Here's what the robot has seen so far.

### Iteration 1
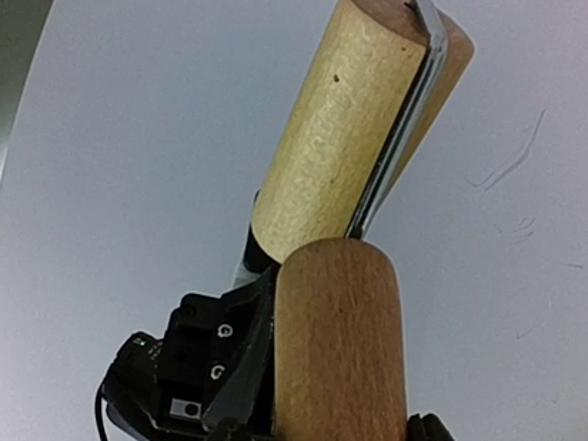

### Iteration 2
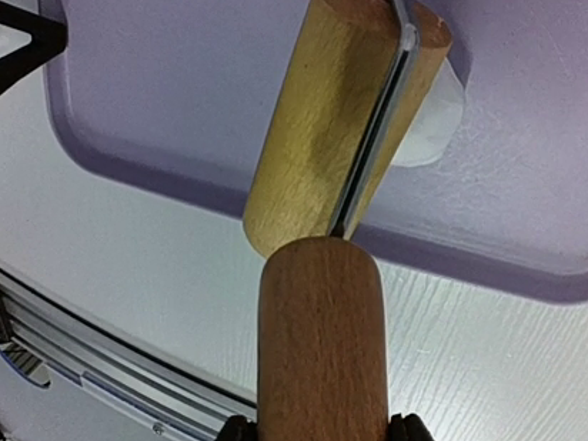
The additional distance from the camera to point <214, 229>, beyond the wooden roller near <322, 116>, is 0.132 metres.
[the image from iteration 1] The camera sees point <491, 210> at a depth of 0.506 metres.
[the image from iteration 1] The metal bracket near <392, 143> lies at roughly 0.133 metres from the camera.
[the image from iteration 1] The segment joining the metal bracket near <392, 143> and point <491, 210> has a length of 0.417 metres.
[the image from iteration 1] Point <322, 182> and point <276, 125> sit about 0.429 metres from each other.
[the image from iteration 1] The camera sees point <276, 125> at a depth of 0.562 metres.
